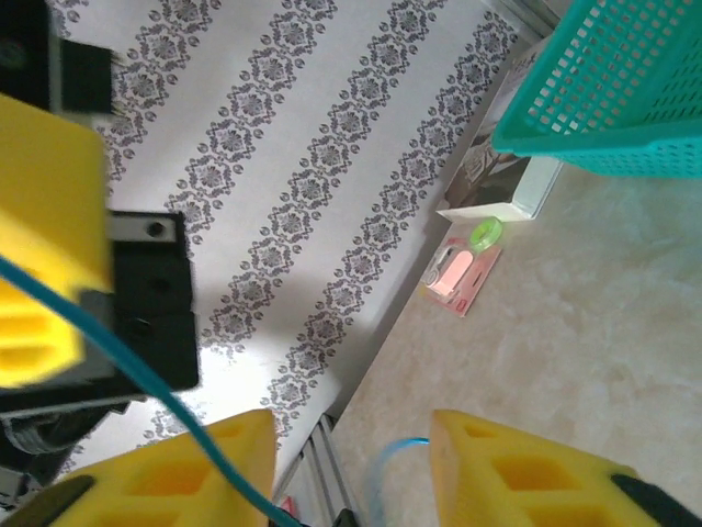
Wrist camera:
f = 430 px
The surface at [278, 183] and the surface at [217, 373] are 30.6 cm apart.
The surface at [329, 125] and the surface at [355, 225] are 15.7 cm apart.
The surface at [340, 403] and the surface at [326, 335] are 12.2 cm apart.
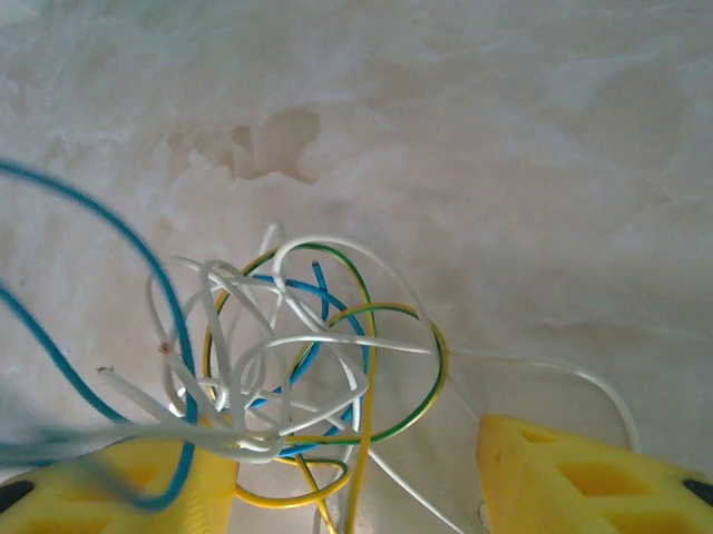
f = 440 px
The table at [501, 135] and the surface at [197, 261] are 10.9 cm apart.
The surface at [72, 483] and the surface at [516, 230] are 10.1 cm apart.
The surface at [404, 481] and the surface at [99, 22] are 26.4 cm apart.
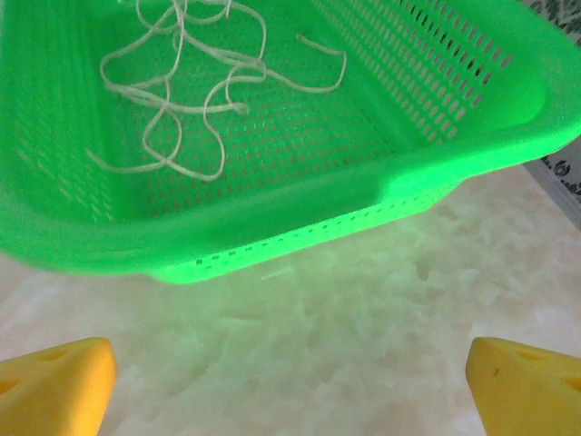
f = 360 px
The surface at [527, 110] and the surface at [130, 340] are 21.6 cm apart.
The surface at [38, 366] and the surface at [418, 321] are 16.8 cm apart.
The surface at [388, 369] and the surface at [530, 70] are 16.1 cm apart.
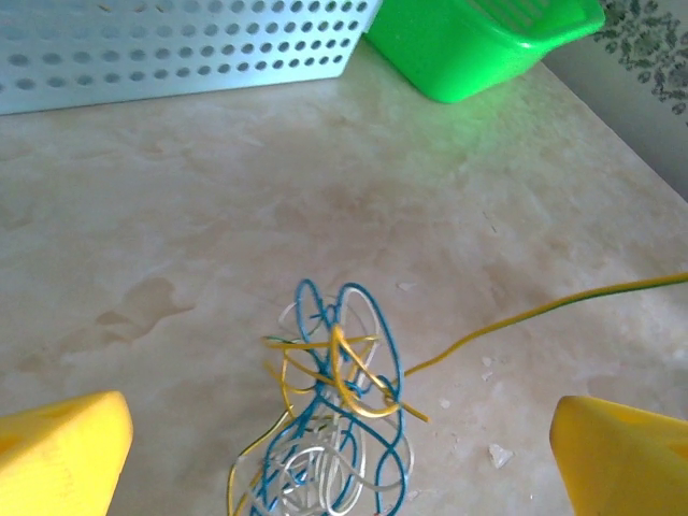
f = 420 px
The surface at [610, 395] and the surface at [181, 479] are 28.9 cm apart.
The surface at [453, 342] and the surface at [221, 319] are 14.7 cm apart.
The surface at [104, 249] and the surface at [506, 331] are 26.0 cm apart.
